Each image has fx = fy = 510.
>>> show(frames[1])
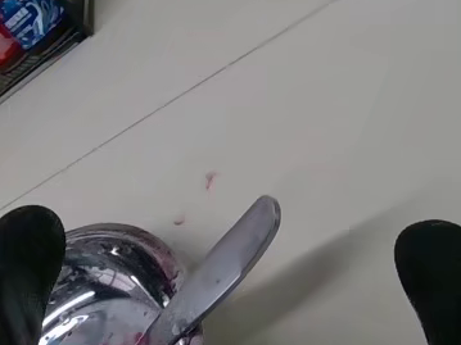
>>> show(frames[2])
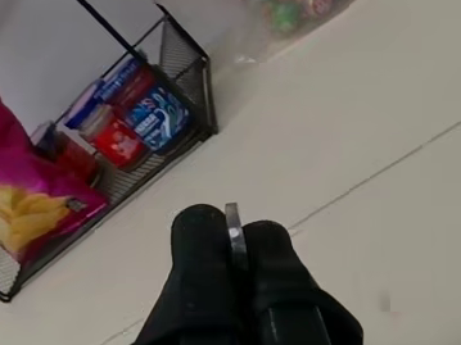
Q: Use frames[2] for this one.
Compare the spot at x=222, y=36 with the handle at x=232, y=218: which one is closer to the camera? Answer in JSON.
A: {"answer": "handle at x=232, y=218"}
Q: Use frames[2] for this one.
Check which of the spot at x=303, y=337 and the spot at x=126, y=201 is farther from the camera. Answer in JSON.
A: {"answer": "spot at x=126, y=201"}
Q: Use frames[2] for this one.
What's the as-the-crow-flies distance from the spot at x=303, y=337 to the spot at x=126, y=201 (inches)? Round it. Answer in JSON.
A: {"answer_in": 16}
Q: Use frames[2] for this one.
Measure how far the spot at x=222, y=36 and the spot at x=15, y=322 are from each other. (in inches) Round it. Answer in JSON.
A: {"answer_in": 15}
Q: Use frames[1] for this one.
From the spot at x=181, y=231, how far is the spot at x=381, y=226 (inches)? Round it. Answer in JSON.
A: {"answer_in": 3}
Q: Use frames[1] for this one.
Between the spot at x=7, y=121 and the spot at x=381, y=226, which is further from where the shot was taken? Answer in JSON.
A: {"answer": "spot at x=7, y=121"}
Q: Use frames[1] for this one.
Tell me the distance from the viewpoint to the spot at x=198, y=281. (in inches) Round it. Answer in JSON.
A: {"answer_in": 5}
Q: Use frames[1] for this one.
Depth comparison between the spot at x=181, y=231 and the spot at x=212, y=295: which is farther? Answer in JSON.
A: {"answer": "spot at x=181, y=231"}
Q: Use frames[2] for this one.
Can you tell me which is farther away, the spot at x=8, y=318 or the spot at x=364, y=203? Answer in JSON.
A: {"answer": "spot at x=8, y=318"}
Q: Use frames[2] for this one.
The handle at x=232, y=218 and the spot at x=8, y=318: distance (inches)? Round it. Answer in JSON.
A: {"answer_in": 19}
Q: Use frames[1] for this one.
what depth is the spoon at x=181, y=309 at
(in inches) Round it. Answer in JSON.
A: {"answer_in": 5}
